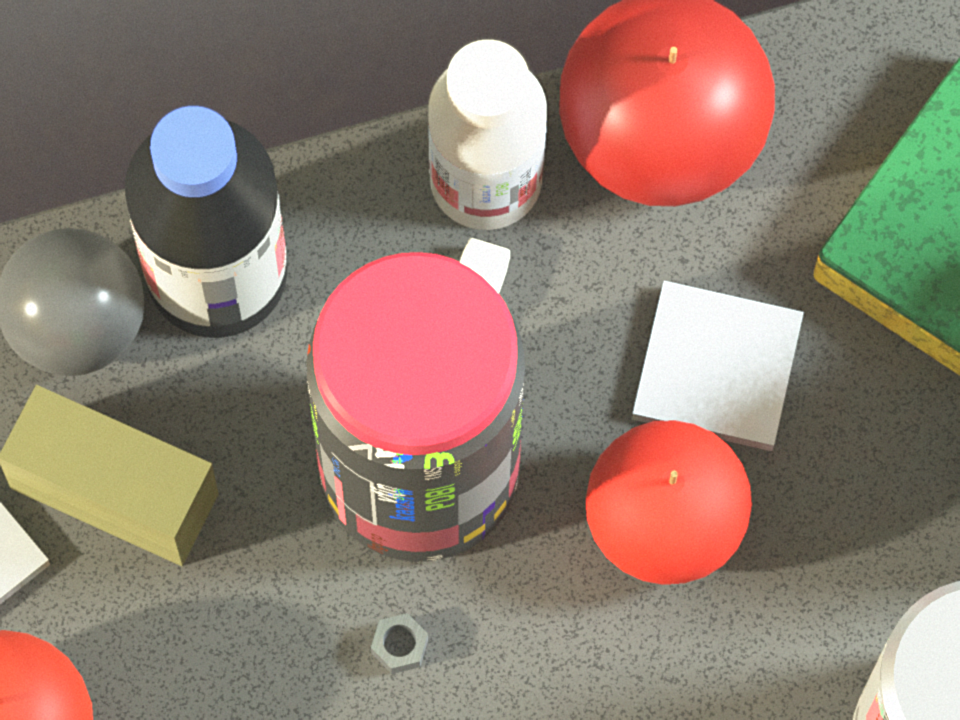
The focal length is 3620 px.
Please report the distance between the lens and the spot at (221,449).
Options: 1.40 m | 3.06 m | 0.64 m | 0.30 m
1.40 m
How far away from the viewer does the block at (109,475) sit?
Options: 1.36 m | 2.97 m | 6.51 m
1.36 m
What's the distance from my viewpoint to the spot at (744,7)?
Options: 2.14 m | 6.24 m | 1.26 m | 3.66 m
2.14 m
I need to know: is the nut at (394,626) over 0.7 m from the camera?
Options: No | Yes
Yes
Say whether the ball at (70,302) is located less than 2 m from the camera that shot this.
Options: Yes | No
Yes
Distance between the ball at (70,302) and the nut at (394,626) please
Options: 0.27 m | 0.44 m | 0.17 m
0.17 m
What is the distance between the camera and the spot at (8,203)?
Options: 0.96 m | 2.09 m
2.09 m
